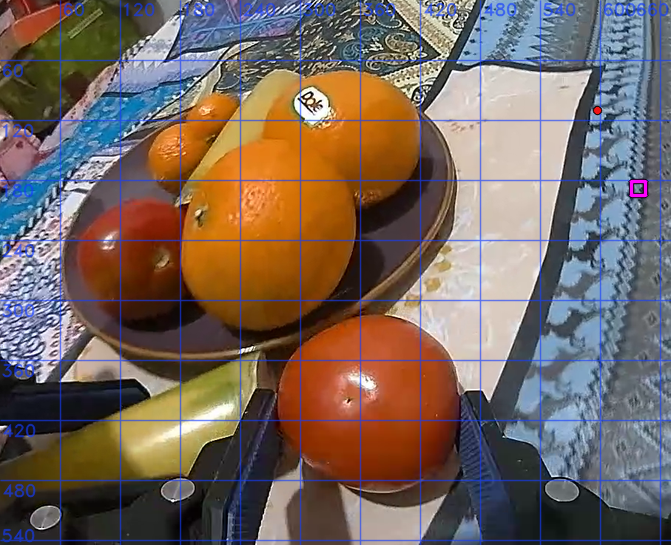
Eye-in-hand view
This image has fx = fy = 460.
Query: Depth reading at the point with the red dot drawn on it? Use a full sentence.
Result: Looking through the camera, the point with the red dot drawn on it is about 17.0 cm away.
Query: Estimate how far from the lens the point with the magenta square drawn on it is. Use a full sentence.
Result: The depth of the point with the magenta square drawn on it is 14.0 cm.
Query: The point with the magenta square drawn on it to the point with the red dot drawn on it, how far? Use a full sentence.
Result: The distance separating the point with the magenta square drawn on it and the point with the red dot drawn on it is roughly 5.1 cm.
